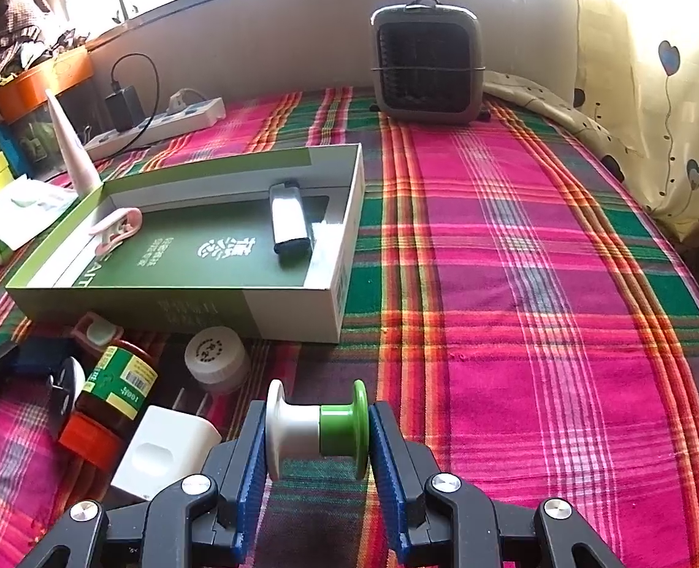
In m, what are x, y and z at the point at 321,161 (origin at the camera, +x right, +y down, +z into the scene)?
(-0.019, -0.090, 0.266)

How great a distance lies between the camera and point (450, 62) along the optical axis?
325 mm

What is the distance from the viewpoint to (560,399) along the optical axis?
14.0 cm

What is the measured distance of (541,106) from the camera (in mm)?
397

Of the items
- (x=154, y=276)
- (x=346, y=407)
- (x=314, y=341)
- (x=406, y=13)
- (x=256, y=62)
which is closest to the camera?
(x=346, y=407)

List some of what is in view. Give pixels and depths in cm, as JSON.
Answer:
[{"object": "orange cap", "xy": [89, 441], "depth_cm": 11.6}, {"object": "white-and-green spool", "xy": [319, 427], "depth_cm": 10.7}, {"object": "white jar", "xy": [214, 363], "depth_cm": 15.0}, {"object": "white plug block", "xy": [168, 452], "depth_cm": 11.9}]

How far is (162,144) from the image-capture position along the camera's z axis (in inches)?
17.74

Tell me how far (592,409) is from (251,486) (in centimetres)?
14.2

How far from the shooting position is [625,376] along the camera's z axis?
142 mm

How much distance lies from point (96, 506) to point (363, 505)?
9.2 cm

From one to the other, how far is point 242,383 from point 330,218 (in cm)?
13.0

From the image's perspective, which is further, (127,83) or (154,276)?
(127,83)

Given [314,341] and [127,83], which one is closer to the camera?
[314,341]

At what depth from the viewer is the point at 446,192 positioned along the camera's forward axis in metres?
0.267

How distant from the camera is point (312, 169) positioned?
10.65 inches

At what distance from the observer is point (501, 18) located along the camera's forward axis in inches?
16.90

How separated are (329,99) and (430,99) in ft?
0.610

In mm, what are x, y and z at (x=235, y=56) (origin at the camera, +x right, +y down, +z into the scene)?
(-185, -399, 546)
